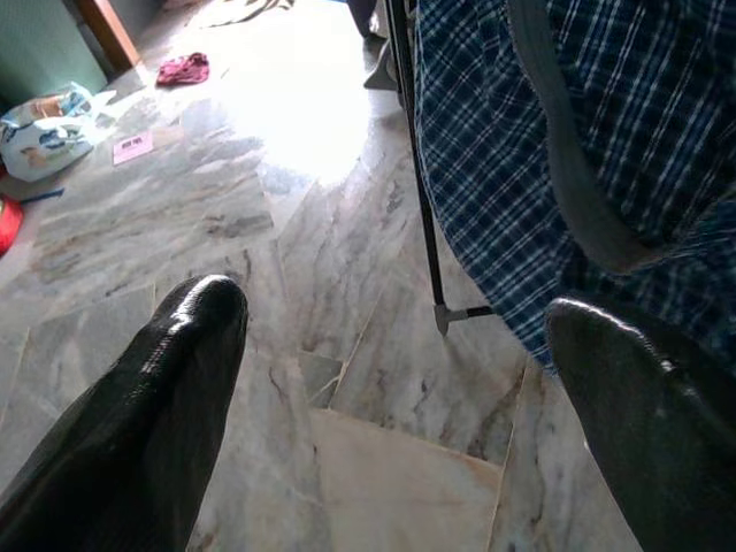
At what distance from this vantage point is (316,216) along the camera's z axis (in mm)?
1133

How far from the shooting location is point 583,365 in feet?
0.29

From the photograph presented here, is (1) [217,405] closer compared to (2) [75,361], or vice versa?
(1) [217,405]

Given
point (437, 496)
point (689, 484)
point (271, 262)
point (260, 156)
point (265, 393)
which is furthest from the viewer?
point (260, 156)

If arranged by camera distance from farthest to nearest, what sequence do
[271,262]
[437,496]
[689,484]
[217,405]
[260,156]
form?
1. [260,156]
2. [271,262]
3. [437,496]
4. [217,405]
5. [689,484]

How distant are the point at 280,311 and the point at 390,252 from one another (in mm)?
269

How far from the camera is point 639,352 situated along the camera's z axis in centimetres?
7.1

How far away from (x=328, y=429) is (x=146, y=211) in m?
0.84

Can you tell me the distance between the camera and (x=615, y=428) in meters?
0.08

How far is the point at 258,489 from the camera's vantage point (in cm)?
76.2

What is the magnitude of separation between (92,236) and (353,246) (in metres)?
0.74

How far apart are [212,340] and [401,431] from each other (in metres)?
0.75

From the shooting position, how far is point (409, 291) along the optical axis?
949mm

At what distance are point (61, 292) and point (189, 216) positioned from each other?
355mm

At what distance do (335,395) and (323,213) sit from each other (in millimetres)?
476

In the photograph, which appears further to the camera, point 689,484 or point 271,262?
point 271,262

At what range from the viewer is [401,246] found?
1.02 meters

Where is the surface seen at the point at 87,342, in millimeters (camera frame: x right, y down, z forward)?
(-625, 149, 1018)

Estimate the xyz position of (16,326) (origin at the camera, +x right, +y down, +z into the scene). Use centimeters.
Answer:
(-84.0, 12.2, 109.3)

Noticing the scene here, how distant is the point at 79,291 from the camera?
3.686 feet

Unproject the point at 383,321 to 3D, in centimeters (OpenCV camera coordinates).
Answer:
(2.4, 9.2, 91.6)

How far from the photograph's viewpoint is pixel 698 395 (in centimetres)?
6.1

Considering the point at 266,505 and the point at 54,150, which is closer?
the point at 266,505
